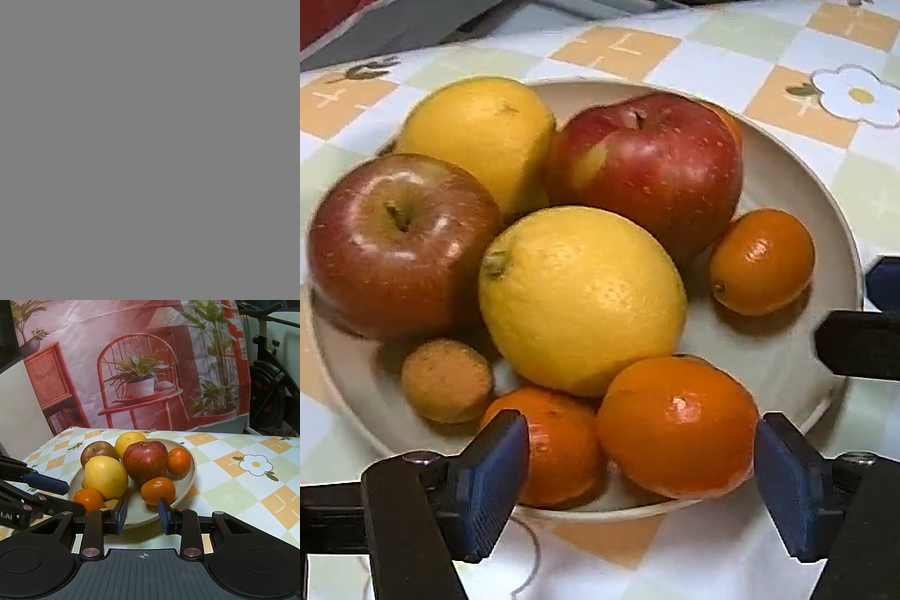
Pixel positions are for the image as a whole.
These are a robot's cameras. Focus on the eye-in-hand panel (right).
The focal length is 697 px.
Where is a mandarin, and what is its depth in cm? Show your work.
Location: (678, 426)
Opposite edges: (677, 356), (677, 497)
Size in the image = 497 − 356 = 141 px
Actual size ≈ 3.7 cm
Distance = focal length × actual size / size in the image = 697 × 3.7 / 141 = 18.3 cm
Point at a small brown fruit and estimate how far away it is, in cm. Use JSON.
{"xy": [446, 380], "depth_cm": 20.1}
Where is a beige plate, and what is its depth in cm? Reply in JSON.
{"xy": [788, 184], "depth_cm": 27.6}
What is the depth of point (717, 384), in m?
0.18
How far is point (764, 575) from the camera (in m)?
0.19
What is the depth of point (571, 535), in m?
0.20
